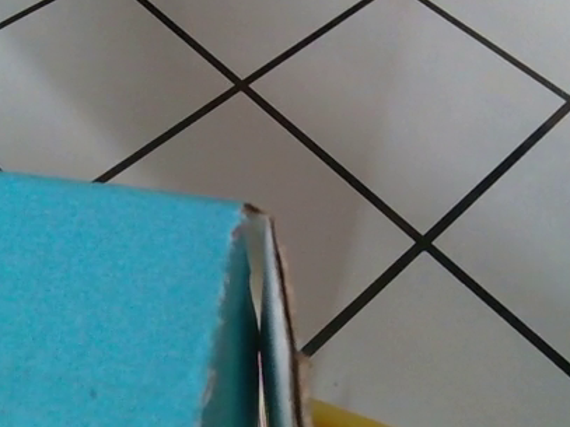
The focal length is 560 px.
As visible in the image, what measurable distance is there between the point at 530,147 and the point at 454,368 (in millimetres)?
100

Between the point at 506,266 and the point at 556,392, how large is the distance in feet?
0.146

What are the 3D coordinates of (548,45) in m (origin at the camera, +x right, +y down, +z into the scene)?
(0.119, -0.076, 0.258)

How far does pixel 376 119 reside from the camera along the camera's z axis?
0.757 feet

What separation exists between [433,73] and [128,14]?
0.461ft

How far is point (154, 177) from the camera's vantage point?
0.210m

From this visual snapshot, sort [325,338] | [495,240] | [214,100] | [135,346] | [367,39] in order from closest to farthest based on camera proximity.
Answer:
[135,346] < [325,338] < [495,240] < [214,100] < [367,39]

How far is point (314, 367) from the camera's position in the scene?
17.9cm

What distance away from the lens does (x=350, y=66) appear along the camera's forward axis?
24.4 cm

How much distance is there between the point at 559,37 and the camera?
0.854 ft

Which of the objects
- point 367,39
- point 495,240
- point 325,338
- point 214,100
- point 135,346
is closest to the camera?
point 135,346

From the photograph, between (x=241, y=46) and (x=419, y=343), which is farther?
(x=241, y=46)

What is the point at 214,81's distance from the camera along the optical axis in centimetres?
23.6

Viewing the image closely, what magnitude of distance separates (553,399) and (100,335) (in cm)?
17.7

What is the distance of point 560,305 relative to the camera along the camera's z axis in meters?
0.196

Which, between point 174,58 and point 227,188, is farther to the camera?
point 174,58

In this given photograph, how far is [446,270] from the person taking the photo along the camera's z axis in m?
0.199

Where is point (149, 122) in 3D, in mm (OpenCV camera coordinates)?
(-55, -37, 223)

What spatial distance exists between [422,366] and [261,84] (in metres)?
0.130

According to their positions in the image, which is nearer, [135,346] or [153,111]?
[135,346]

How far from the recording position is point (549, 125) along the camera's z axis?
0.771ft

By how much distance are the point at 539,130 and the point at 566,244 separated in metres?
0.052

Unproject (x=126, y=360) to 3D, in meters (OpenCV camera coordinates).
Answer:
(-0.012, 0.011, 0.041)
